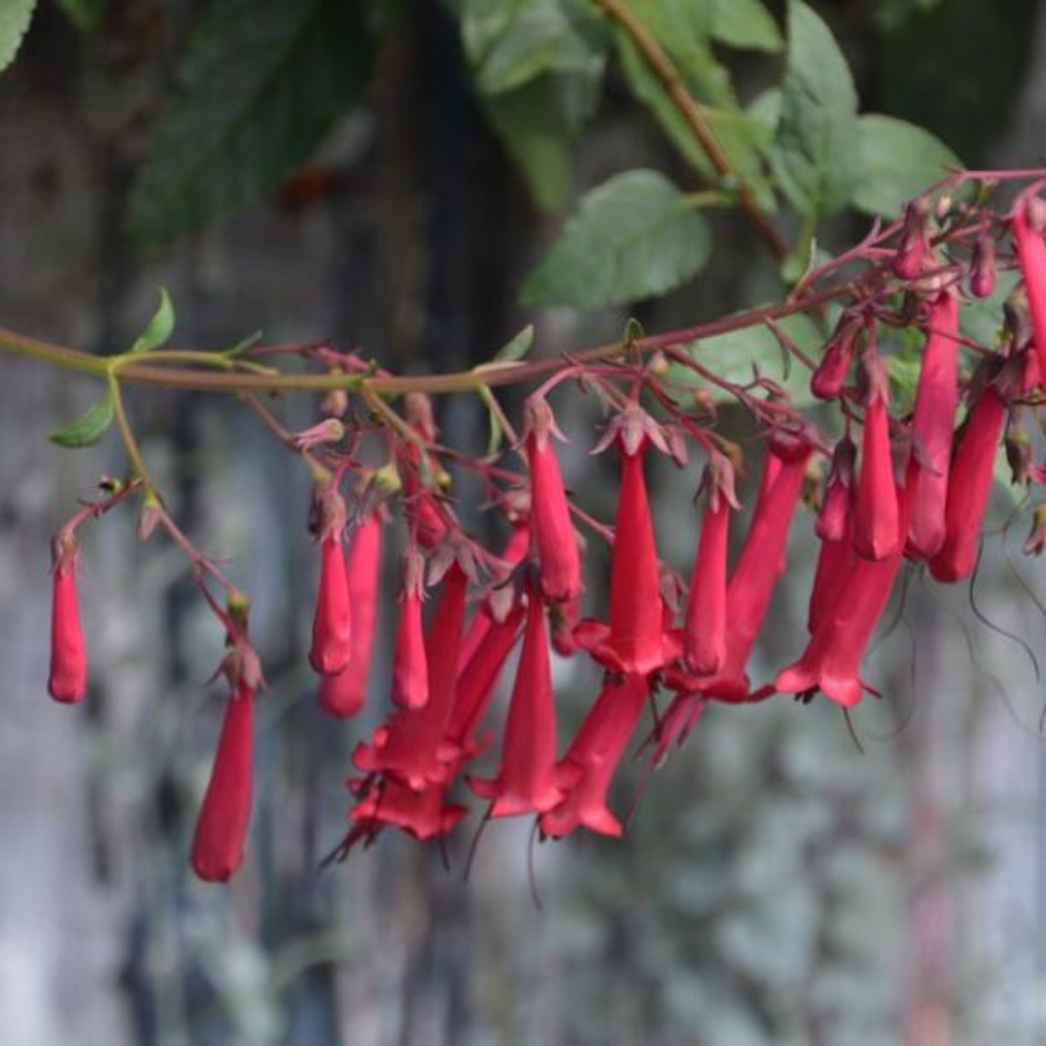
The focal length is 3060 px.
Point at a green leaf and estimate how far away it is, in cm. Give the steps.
Position in the image: (623, 244)
Opposite edges: (522, 296), (692, 210)
Size in pixels = √((692 - 522)² + (296 - 210)²) = 191 px
Actual size ≈ 3.2 cm
Depth = focal length × actual size / size in pixels = 3060 × 3.2 / 191 = 51.3 cm
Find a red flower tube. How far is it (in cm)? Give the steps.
Position in the image: (934, 428)
Opposite edges: (922, 556), (945, 290)
Size in pixels = √((945 - 922)² + (556 - 290)²) = 267 px
Actual size ≈ 3.6 cm
Depth = focal length × actual size / size in pixels = 3060 × 3.6 / 267 = 41.3 cm
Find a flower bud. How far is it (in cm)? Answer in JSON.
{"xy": [982, 267], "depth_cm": 40.5}
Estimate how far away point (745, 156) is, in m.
0.523
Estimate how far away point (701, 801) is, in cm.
67.9
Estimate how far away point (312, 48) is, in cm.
55.5
